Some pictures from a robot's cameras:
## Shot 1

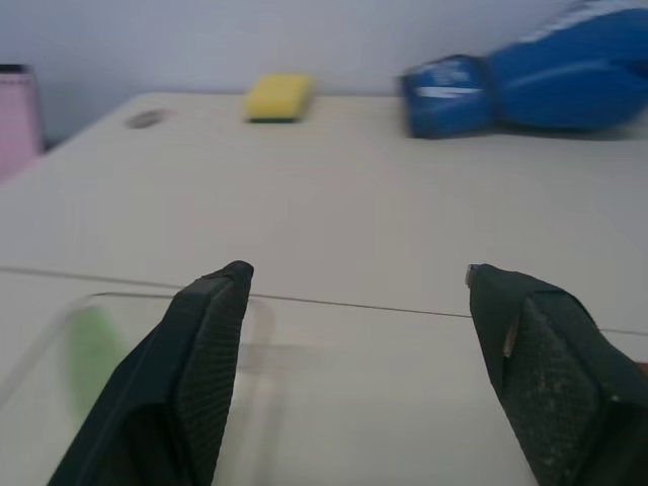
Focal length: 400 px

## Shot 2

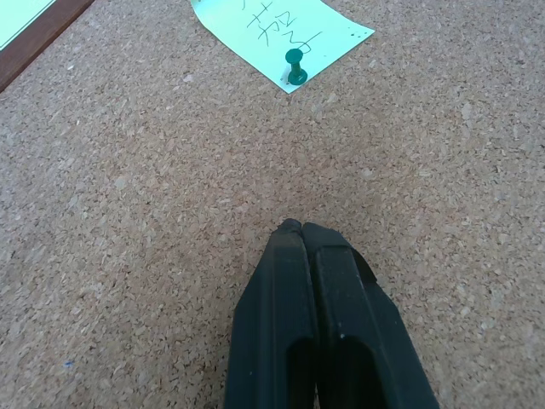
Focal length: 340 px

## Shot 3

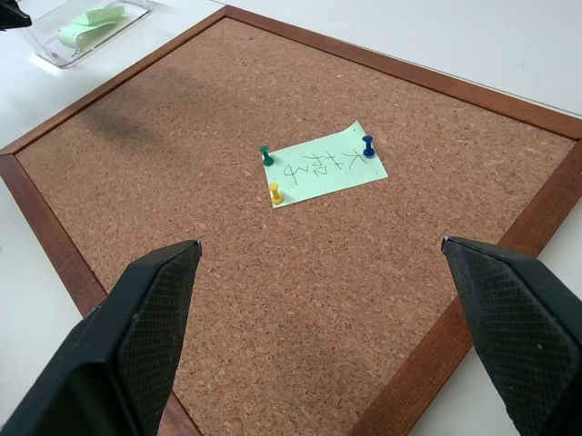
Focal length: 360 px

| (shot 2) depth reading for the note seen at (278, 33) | 0.15 m |
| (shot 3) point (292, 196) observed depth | 0.23 m |
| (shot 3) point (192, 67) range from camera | 0.35 m |
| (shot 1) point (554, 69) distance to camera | 0.39 m |
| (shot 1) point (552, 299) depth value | 0.07 m |
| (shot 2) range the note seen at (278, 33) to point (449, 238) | 0.11 m |
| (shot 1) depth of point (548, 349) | 0.07 m |
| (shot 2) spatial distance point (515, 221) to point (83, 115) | 0.16 m |
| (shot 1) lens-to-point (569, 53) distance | 0.39 m |
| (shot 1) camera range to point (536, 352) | 0.07 m |
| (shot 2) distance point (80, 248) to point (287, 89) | 0.10 m |
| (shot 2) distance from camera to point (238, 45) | 0.15 m |
